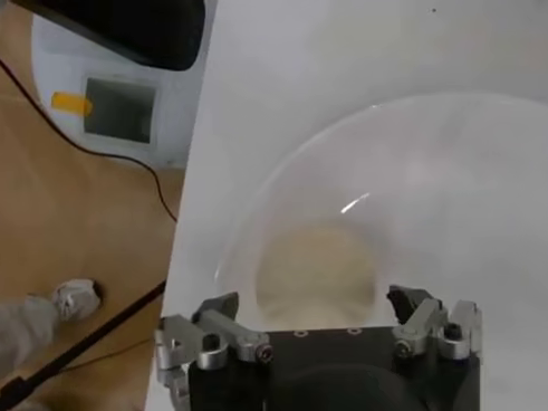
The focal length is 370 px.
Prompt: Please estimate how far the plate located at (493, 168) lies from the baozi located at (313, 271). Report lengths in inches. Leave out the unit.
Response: 5.5

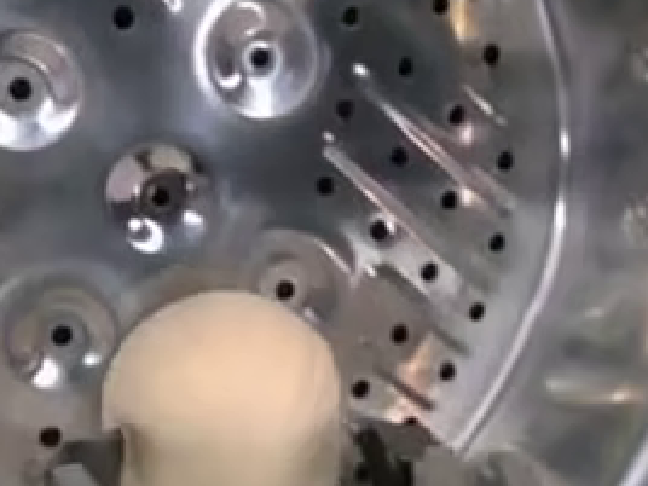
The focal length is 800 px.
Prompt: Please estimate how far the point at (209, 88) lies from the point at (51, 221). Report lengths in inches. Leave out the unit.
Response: 2.4

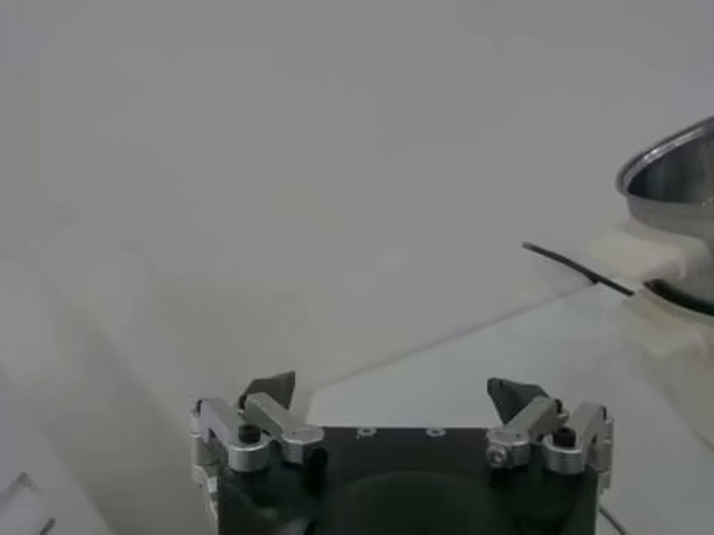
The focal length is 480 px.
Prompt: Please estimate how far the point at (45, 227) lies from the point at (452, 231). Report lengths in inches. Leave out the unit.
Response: 22.2

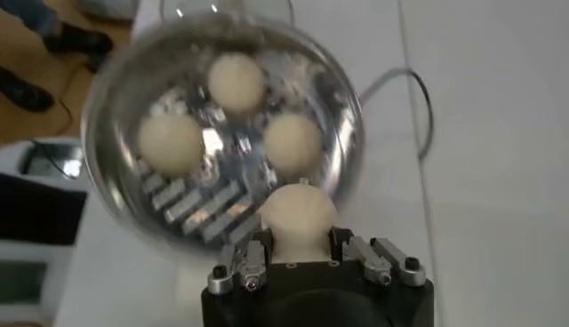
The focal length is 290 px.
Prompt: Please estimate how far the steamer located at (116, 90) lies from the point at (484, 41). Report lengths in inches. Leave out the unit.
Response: 31.6

